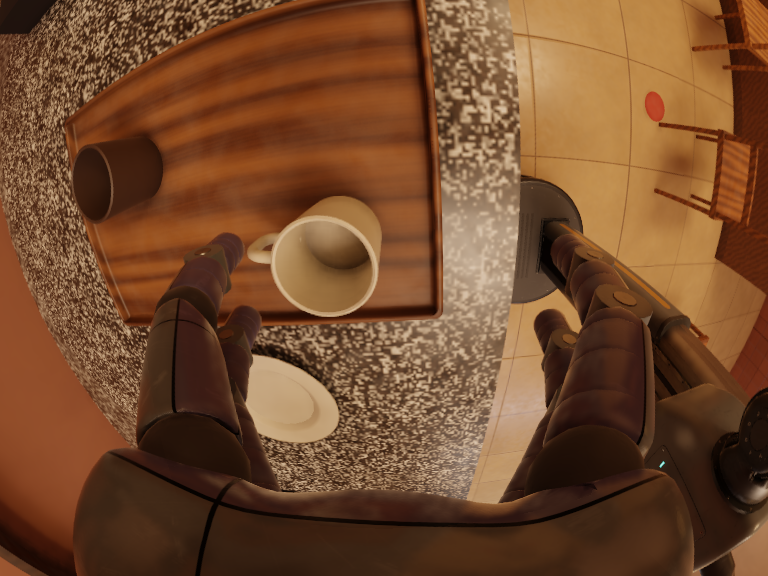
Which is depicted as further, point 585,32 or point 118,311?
point 585,32

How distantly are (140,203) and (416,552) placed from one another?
0.422m

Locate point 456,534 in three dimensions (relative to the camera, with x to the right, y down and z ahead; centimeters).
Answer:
(0.7, 2.5, 2.4)

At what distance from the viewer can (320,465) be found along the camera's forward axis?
1.880ft

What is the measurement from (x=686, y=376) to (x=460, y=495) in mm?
604

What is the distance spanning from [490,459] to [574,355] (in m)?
3.036

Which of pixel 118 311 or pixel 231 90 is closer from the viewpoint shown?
pixel 231 90

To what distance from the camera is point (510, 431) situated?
2237 millimetres

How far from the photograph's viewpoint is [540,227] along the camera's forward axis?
3.846 ft

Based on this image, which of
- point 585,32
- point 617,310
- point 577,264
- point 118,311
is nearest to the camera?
point 617,310

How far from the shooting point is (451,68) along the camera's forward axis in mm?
241

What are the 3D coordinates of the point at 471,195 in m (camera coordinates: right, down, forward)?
(0.092, -0.097, 0.302)

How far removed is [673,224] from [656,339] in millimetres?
1564

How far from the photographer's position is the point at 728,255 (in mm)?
1214

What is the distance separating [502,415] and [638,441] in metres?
2.470

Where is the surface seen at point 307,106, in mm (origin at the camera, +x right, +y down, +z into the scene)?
(-75, -179, 259)

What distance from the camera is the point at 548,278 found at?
50.46 inches

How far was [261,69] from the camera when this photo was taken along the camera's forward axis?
0.782ft

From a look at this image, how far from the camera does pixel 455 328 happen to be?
38.3 centimetres

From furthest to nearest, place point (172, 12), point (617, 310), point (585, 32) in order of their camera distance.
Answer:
1. point (585, 32)
2. point (172, 12)
3. point (617, 310)

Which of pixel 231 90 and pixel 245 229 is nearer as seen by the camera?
pixel 231 90

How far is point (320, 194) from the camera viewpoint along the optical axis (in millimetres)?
302

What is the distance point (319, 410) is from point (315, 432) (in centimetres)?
6.5
